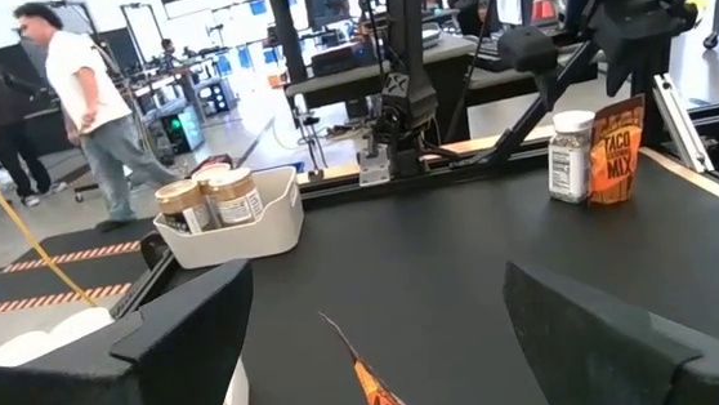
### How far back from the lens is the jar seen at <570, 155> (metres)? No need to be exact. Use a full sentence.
From where the picture was taken, the jar seen at <570, 155> is about 0.51m away.

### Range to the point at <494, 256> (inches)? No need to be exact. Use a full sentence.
The range from the camera to the point at <494, 256> is 19in.

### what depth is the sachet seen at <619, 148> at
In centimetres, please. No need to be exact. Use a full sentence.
The sachet seen at <619, 148> has a depth from the camera of 49cm.

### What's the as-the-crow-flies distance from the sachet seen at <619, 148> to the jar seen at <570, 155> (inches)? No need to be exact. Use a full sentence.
Between the sachet seen at <619, 148> and the jar seen at <570, 155>, the distance is 2in.

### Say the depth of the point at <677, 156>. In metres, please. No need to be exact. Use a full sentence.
The depth of the point at <677, 156> is 0.59m.

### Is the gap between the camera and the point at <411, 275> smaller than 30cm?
no

